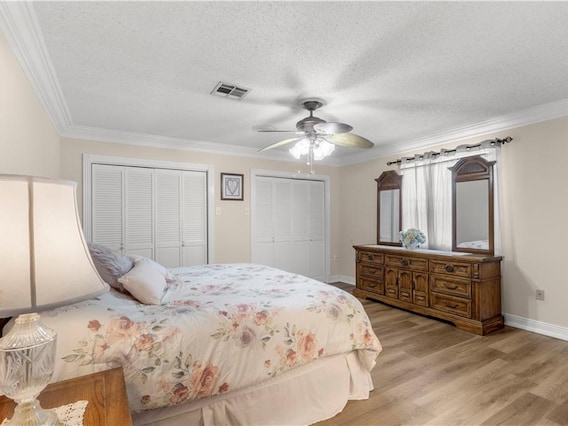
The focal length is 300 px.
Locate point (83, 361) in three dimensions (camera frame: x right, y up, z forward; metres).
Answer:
(-0.92, -0.68, 1.37)

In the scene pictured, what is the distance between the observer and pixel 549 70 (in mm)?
2421

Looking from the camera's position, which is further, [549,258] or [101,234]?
[101,234]

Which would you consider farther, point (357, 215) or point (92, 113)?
point (357, 215)

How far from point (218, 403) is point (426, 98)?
121 inches

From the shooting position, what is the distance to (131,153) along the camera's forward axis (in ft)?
13.3

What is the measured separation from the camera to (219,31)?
187cm

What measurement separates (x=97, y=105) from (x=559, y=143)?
4.77 metres

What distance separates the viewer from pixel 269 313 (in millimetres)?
1872

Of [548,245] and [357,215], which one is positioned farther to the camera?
[357,215]

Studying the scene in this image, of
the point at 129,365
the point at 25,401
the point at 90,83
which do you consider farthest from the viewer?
the point at 90,83

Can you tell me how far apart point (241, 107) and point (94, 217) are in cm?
239

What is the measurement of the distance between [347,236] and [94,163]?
14.0ft

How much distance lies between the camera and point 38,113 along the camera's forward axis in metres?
2.51

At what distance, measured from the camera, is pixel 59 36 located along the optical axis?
1.89 meters

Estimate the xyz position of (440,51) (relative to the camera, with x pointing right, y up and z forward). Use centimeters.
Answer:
(108, 112, 211)

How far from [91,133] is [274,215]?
290 cm

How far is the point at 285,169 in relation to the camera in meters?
5.36

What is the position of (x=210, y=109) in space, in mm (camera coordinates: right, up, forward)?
(-777, 1092, 3171)

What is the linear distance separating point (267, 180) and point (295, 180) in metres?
0.58

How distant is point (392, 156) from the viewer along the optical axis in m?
4.89

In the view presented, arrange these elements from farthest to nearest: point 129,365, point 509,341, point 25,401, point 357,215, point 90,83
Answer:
1. point 357,215
2. point 509,341
3. point 90,83
4. point 129,365
5. point 25,401

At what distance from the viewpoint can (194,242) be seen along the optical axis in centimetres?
449
